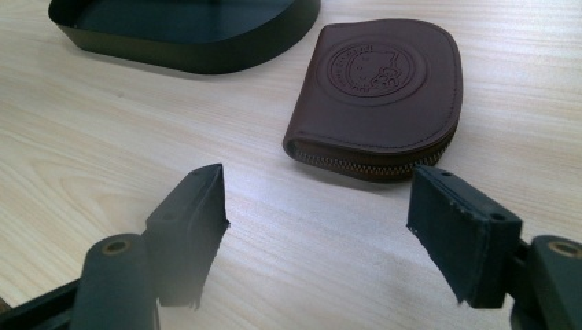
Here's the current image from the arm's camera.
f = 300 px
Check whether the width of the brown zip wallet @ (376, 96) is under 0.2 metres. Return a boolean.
True
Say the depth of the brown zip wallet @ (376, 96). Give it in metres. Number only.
0.156
